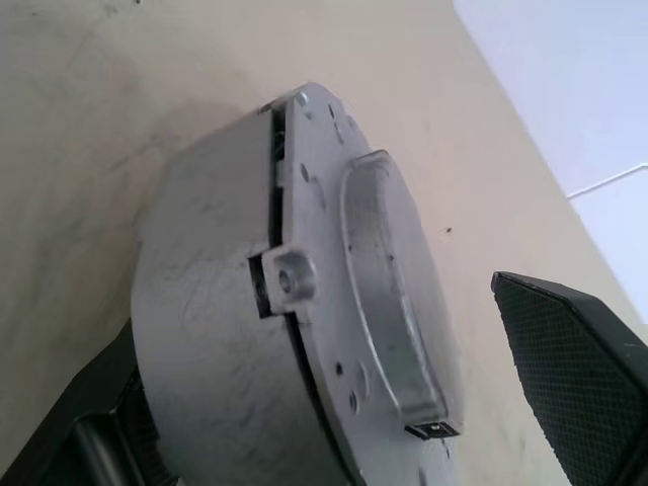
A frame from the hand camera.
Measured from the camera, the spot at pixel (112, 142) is 10 cm away.
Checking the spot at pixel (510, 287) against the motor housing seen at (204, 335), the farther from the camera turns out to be the spot at pixel (510, 287).
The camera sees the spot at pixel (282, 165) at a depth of 7 cm.
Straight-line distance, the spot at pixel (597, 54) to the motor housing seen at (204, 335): 62 cm.
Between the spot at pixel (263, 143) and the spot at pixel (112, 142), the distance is 5 cm.
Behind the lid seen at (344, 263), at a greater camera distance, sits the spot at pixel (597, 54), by 43 cm.
